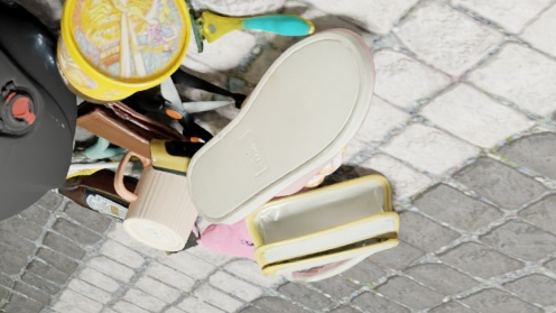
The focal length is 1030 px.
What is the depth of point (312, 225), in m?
1.14
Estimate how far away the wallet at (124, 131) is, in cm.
115.0
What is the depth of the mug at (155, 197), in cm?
123.4
